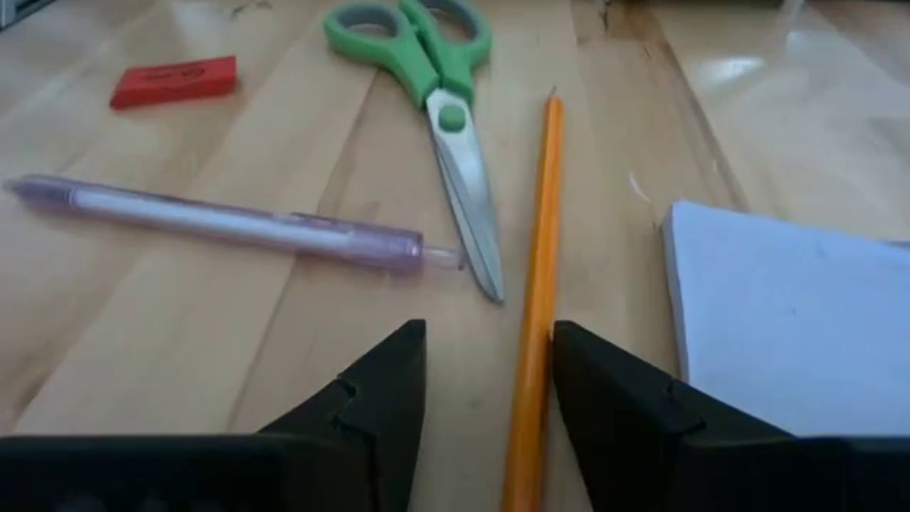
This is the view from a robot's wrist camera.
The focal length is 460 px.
Prompt: What's the overall length of the red eraser?
Response: 0.049 meters.

Prompt: Figure out whether the orange pencil or the red eraser is nearer the camera.
Response: The orange pencil.

Prompt: Give me the depth of the pinkish pen.
Response: 0.137 meters.

